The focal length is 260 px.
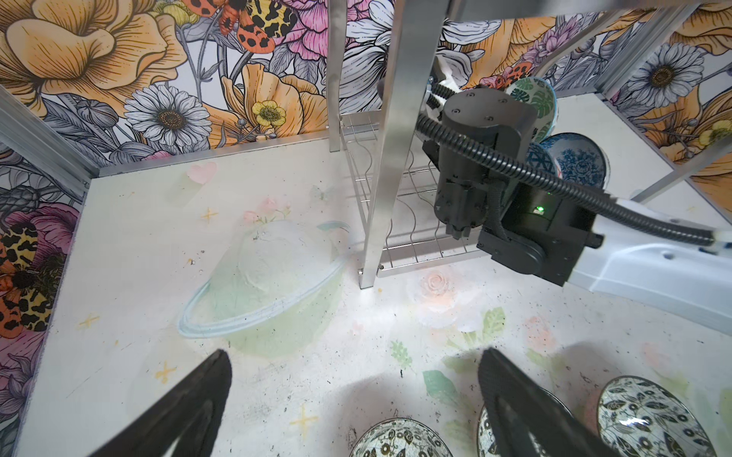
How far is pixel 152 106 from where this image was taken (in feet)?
1.427

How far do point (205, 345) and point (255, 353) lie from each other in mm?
67

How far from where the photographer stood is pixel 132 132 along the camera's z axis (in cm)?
46.2

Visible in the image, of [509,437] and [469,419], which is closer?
[509,437]

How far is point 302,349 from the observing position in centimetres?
34.4

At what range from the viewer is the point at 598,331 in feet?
1.204

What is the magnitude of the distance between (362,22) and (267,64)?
0.168 metres

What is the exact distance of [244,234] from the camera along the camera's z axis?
1.381 feet

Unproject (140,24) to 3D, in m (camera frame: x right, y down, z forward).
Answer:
(-0.292, -0.247, 0.345)

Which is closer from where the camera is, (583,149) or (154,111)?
(583,149)

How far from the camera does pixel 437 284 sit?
0.393 metres

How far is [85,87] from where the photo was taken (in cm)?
38.7

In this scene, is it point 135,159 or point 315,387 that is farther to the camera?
point 135,159

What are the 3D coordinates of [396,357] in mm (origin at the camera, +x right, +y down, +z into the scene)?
(53, 171, 344)

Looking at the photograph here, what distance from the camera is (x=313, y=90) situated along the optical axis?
0.485m

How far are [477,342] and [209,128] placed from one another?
0.573 m

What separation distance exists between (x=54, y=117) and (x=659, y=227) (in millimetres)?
740
